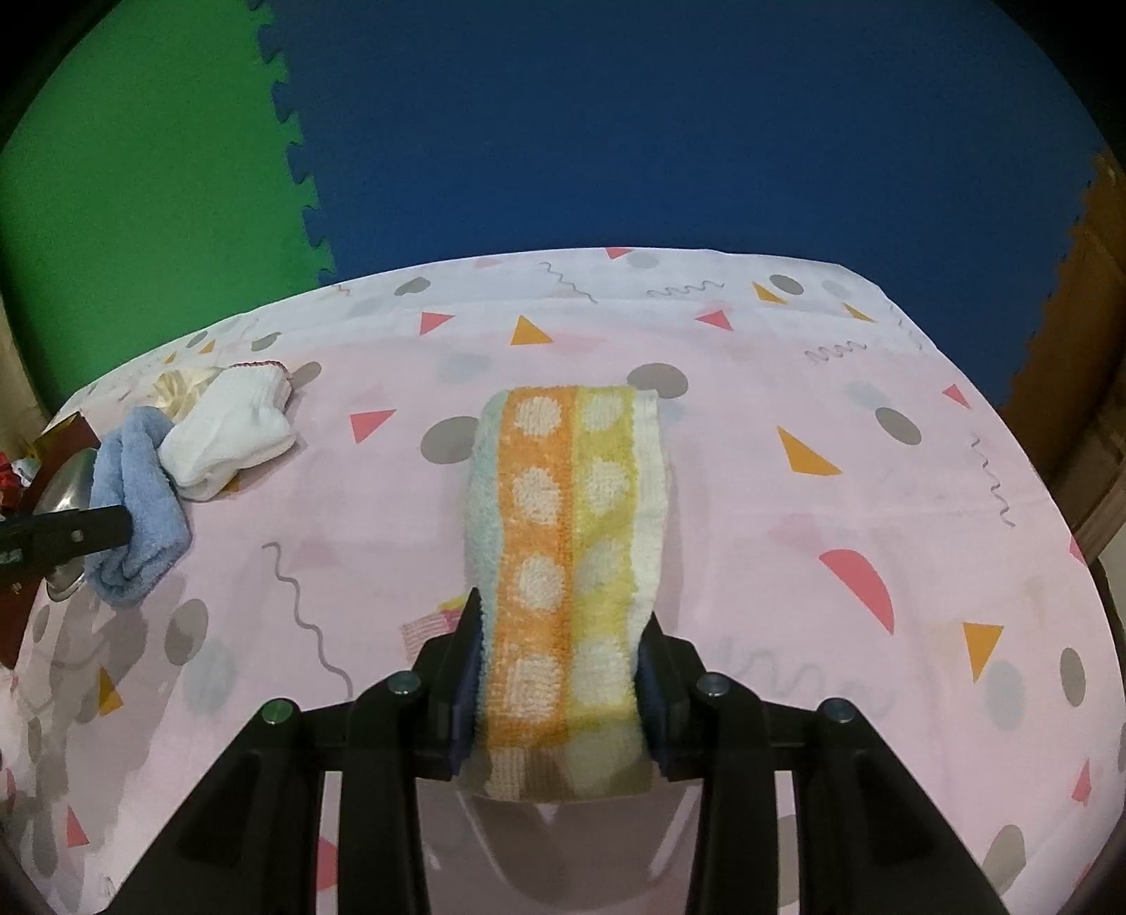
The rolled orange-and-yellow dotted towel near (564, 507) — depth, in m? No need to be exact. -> It's roughly 0.11 m from the lens.
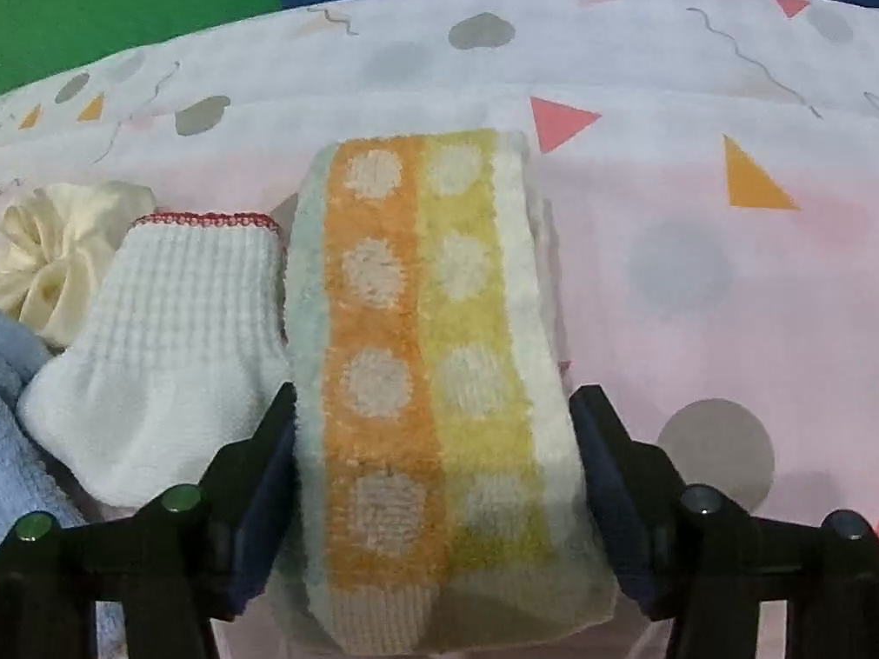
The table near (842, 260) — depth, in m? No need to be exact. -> It's roughly 0.13 m from the lens.
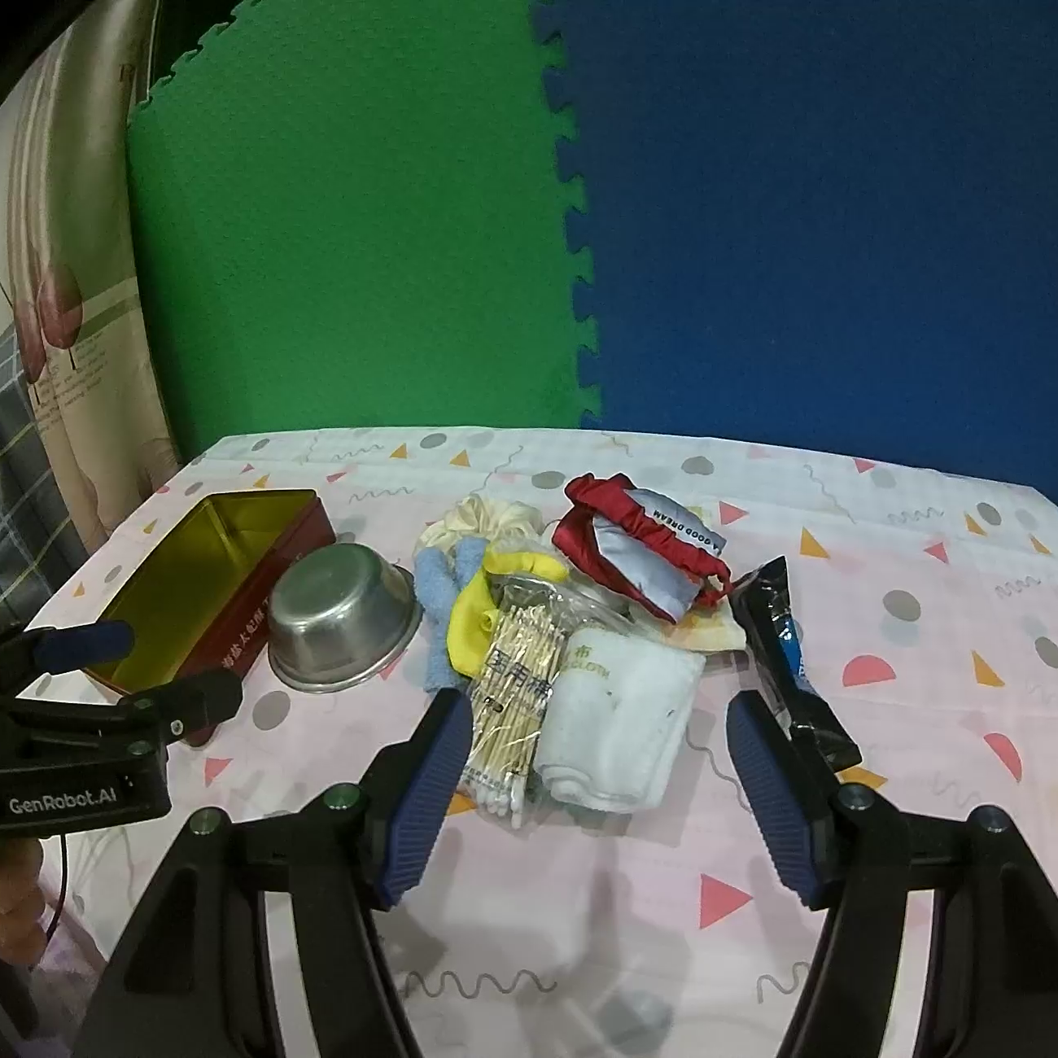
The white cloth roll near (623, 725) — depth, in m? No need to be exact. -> It's roughly 0.21 m from the lens.
